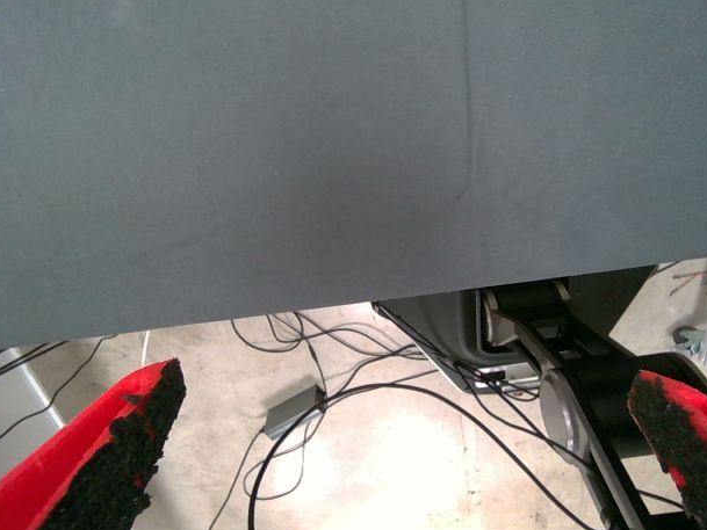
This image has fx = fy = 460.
1. What is the depth value of the spot at (391, 367)? Tell me briefly.
159.2cm from the camera.
2. is the spot at (144, 14) closer than 10cm to the camera
no
3. How far away does the spot at (298, 278) sit from the point where this was shot? Tell me briefly.
Approximately 30.9cm.
4. Which is the far one, the spot at (185, 232) or the spot at (610, 375)? Tell me briefly.
I'd go with the spot at (610, 375).
5. What distance is the spot at (354, 70) from the camera at? Tell me briefly.
Close to 24.9cm.
